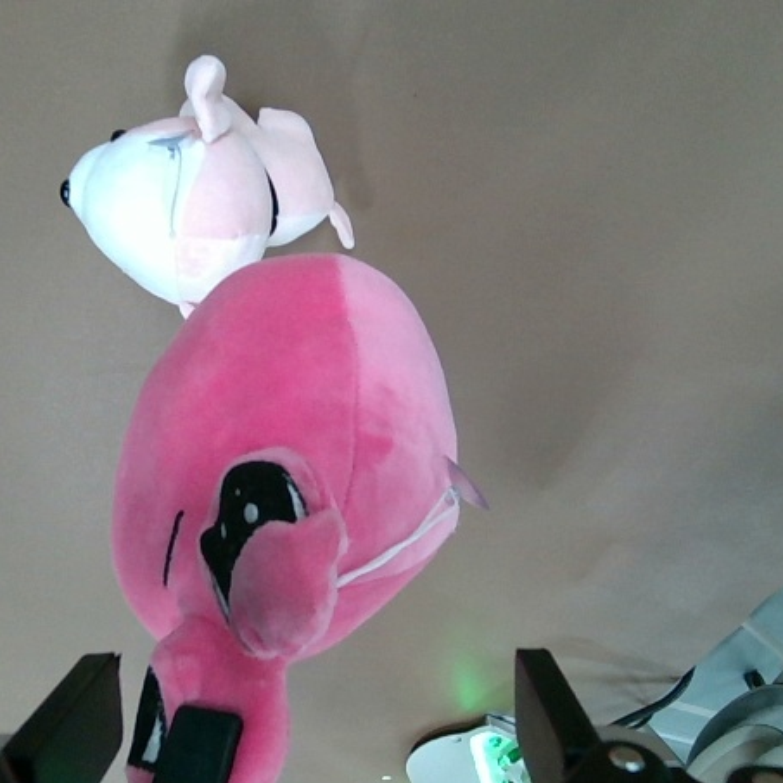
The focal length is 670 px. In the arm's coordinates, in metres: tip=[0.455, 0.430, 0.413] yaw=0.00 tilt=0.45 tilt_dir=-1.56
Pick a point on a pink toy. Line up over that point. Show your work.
Pink toy: at (291, 483)
Going straight down, the gripper lands at: (336, 216)
Offset right in the image ≈ -0.006 m
Offset up in the image ≈ 0.034 m (measured parallel to the ground, though from here the point appears below the landing spot)
Image right, in the arm's axes = (cos(yaw), sin(yaw)) = (cos(0.00), sin(0.00)) = (1.000, 0.000)
Image up, in the arm's axes = (-sin(yaw), cos(yaw)) = (0.000, 1.000)
Move = offset right × image right + offset up × image up = -0.006 × (1.000, 0.000) + 0.034 × (0.000, 1.000) = (-0.006, 0.034) m
Target = tip + move = (0.455, 0.430) + (-0.006, 0.034) = (0.449, 0.464) m
Distance to move = √((-0.006)² + 0.034²) = 0.035 m
Lined up to begin with (within 0.02 m)? 0.035 ≥ 0.02, so no
